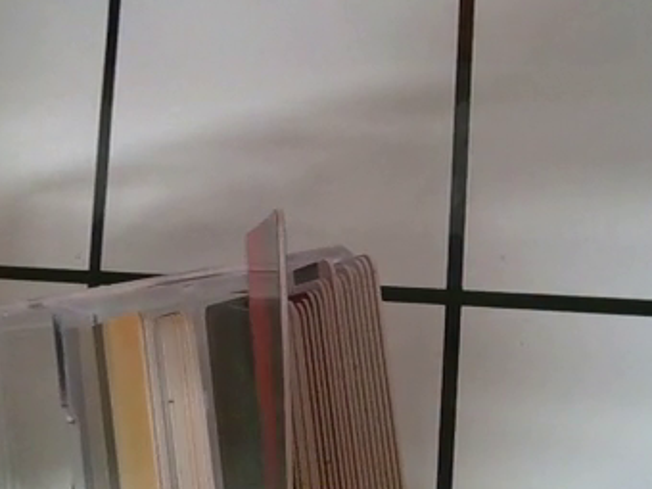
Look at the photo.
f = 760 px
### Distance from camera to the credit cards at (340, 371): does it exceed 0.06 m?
Yep

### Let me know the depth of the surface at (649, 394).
0.184 m

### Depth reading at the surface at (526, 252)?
0.191 m

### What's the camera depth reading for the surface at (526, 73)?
0.195 m

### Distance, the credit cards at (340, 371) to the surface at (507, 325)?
0.081 m

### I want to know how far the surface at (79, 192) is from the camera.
0.215 m

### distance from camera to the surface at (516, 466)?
0.187 m

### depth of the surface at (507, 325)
0.191 m

